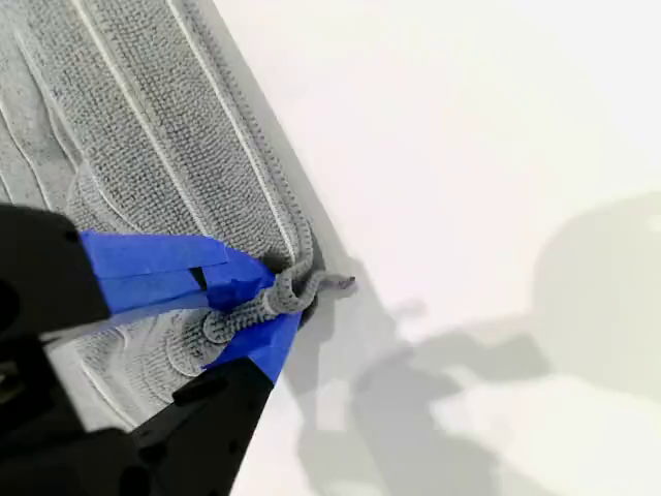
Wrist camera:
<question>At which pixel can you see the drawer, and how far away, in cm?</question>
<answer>Drawer not visible.</answer>
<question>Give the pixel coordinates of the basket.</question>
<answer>Basket not visible.</answer>
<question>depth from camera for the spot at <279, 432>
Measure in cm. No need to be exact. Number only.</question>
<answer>18</answer>
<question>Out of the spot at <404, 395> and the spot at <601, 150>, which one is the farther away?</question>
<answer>spot at <404, 395></answer>
